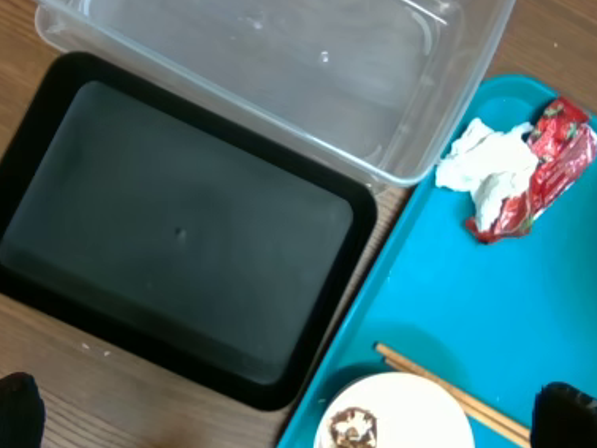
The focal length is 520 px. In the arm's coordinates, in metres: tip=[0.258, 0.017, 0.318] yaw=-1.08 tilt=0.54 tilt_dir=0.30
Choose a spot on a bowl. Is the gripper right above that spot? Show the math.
Bowl: pixel (423, 428)
Spot straight below the gripper: (244, 291)
Offset right in the picture: about 0.140 m
Offset up in the picture: about -0.104 m
Picture right, in the arm's axes = (cos(yaw), sin(yaw)) = (cos(-1.08), sin(-1.08)) = (0.471, -0.882)
Picture up, in the arm's axes = (-sin(yaw), cos(yaw)) = (0.882, 0.471)
Move = offset right * picture right + offset up * picture up = 0.140 * (0.471, -0.882) + (-0.104) * (0.882, 0.471) = (-0.026, -0.172) m
New position = tip + move = (0.258, 0.017) + (-0.026, -0.172) = (0.232, -0.155) m
Length of the move = sqrt((-0.026)^2 + (-0.172)^2) = 0.174 m
Lined up (within 0.02 m)? 0.174 >= 0.02, so no
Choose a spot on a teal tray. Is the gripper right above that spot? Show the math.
Teal tray: pixel (567, 304)
Spot straight below the gripper: (244, 291)
Offset right in the picture: about 0.277 m
Offset up in the picture: about -0.012 m
Picture right, in the arm's axes = (cos(yaw), sin(yaw)) = (cos(-1.08), sin(-1.08)) = (0.471, -0.882)
Picture up, in the arm's axes = (-sin(yaw), cos(yaw)) = (0.882, 0.471)
Move = offset right * picture right + offset up * picture up = 0.277 * (0.471, -0.882) + (-0.012) * (0.882, 0.471) = (0.120, -0.250) m
New position = tip + move = (0.258, 0.017) + (0.120, -0.250) = (0.378, -0.233) m
Length of the move = sqrt(0.120^2 + (-0.250)^2) = 0.277 m
Lined up (within 0.02 m)? 0.277 >= 0.02, so no
